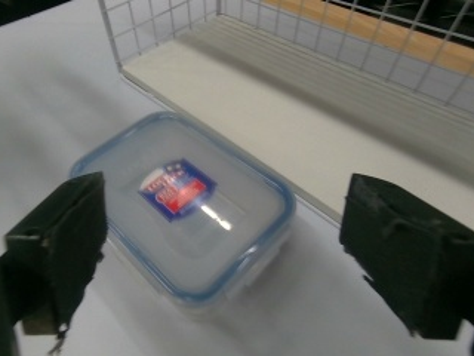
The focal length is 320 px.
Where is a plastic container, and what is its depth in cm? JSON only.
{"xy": [202, 208], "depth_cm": 17.7}
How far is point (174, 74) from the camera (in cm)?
32.4
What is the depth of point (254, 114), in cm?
27.8
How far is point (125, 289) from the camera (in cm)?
20.3
